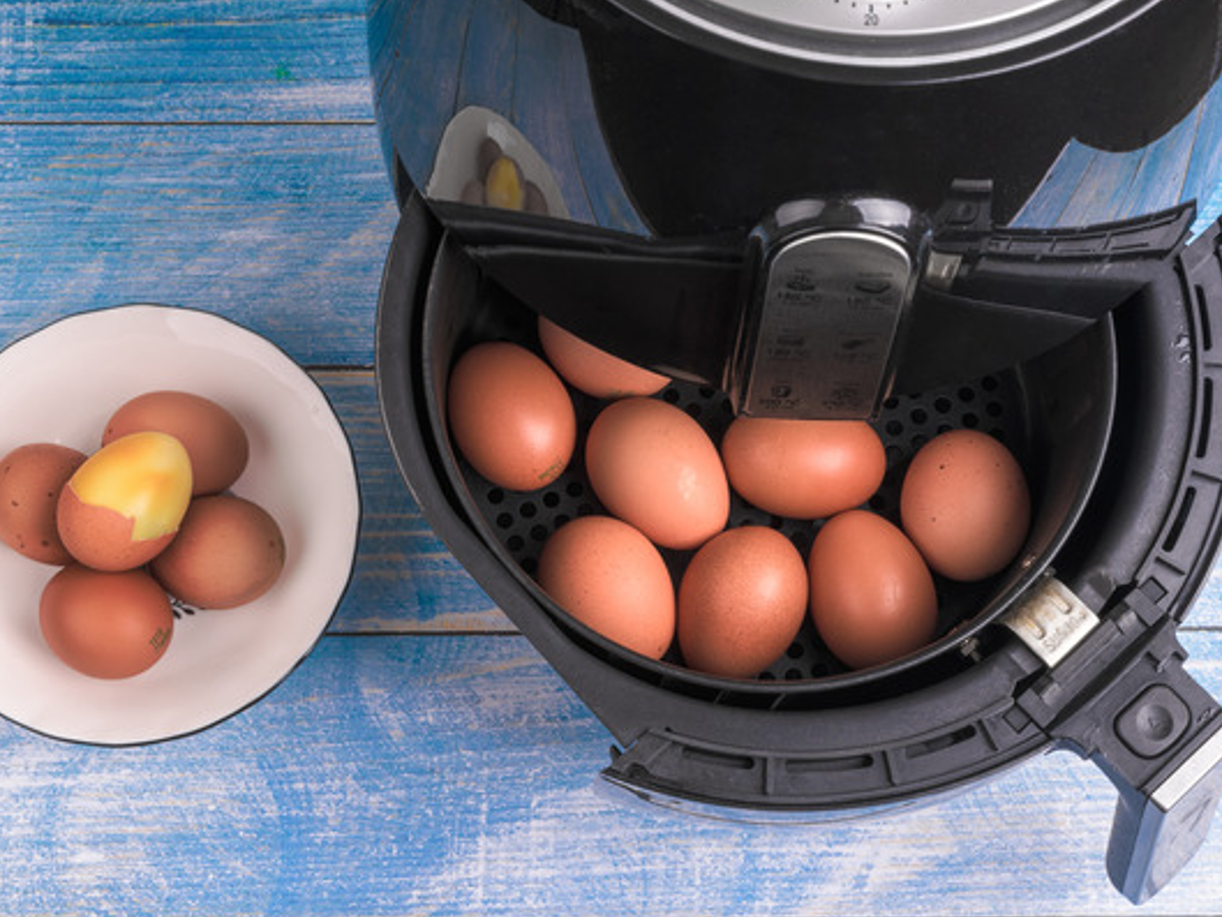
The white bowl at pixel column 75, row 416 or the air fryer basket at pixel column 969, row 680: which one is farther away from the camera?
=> Between the white bowl at pixel column 75, row 416 and the air fryer basket at pixel column 969, row 680, the greater distance from the camera belongs to the white bowl.
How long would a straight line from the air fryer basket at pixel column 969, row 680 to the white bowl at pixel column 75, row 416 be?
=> A string stretched from the air fryer basket at pixel column 969, row 680 to the white bowl at pixel column 75, row 416 would measure 36.1 centimetres.
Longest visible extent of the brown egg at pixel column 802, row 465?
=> A ruler laid along the brown egg at pixel column 802, row 465 would read about 5.5 centimetres.
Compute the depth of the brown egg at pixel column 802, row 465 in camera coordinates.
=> The estimated depth of the brown egg at pixel column 802, row 465 from the camera is 66.1 centimetres.
